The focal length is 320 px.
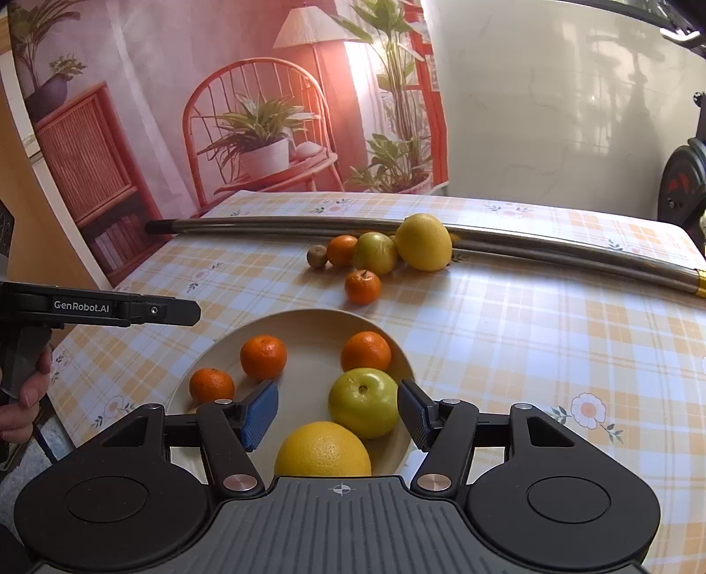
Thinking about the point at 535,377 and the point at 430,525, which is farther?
the point at 535,377

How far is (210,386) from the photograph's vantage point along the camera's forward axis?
236 millimetres

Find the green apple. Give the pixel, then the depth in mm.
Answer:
(364,402), 188 mm

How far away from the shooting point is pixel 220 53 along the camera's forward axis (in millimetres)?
581

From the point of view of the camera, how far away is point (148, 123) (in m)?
0.583

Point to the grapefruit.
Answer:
(324, 448)

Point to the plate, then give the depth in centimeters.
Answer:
(309, 324), 28.6 centimeters

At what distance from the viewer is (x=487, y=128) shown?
1.072 m

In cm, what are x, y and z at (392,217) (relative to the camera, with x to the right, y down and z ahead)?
(7.8, -12.9, 44.5)

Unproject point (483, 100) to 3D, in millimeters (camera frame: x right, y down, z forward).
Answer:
(572, -813, 1003)

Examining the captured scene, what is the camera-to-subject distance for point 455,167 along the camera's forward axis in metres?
1.227

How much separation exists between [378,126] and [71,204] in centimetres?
89.8

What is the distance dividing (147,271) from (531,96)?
4.471ft

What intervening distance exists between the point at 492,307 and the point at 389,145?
2.883 ft

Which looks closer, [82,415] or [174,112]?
[82,415]

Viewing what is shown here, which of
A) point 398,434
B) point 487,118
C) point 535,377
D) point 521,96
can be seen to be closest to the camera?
point 398,434

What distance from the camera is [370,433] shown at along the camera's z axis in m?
0.187

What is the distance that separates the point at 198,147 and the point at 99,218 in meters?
0.298

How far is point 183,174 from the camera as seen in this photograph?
699mm

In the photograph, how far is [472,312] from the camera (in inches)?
10.94
